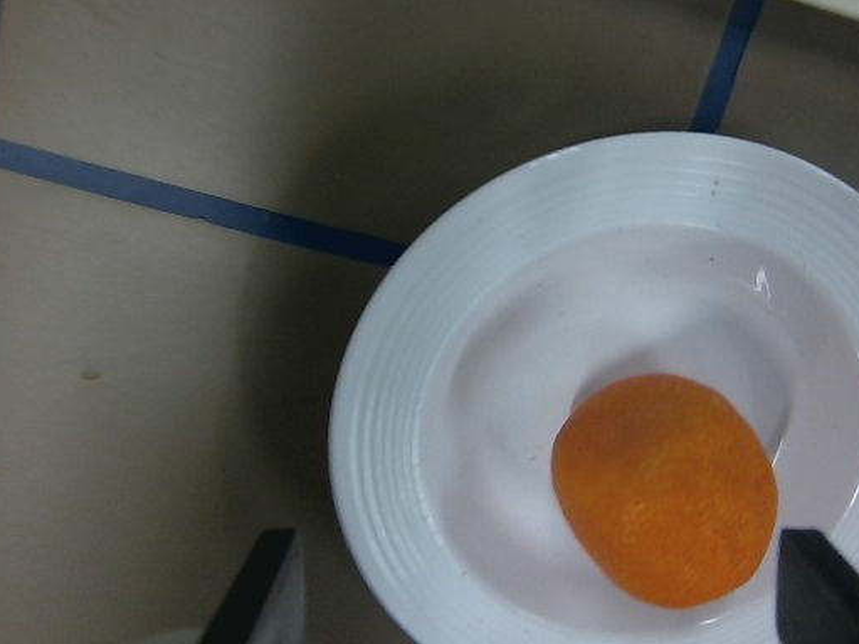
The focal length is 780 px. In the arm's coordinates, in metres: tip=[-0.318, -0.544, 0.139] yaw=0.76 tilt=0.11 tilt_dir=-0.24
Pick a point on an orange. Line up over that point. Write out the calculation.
Orange: at (663, 476)
Spot straight below the gripper: (488, 364)
Offset right in the picture ≈ 0.049 m
Offset up in the picture ≈ -0.021 m
Picture right, in the arm's axes = (cos(yaw), sin(yaw)) = (cos(0.76), sin(0.76)) = (0.725, 0.689)
Picture up, in the arm's axes = (-sin(yaw), cos(yaw)) = (-0.689, 0.725)
Move = offset right * picture right + offset up * picture up = 0.049 * (0.725, 0.689) + (-0.021) * (-0.689, 0.725) = (0.050, 0.019) m
Target = tip + move = (-0.318, -0.544) + (0.050, 0.019) = (-0.268, -0.525) m
Length of the move = sqrt(0.050^2 + 0.019^2) = 0.053 m
Lined up to begin with (within 0.02 m)? 0.053 >= 0.02, so no
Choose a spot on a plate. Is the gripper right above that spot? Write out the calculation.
Plate: at (711, 259)
Spot straight below the gripper: (488, 364)
Offset right in the picture ≈ 0.077 m
Offset up in the picture ≈ 0.036 m
Picture right, in the arm's axes = (cos(yaw), sin(yaw)) = (cos(0.76), sin(0.76)) = (0.725, 0.689)
Picture up, in the arm's axes = (-sin(yaw), cos(yaw)) = (-0.689, 0.725)
Move = offset right * picture right + offset up * picture up = 0.077 * (0.725, 0.689) + 0.036 * (-0.689, 0.725) = (0.031, 0.079) m
Target = tip + move = (-0.318, -0.544) + (0.031, 0.079) = (-0.287, -0.465) m
Length of the move = sqrt(0.031^2 + 0.079^2) = 0.085 m
Lined up (within 0.02 m)? 0.085 >= 0.02, so no
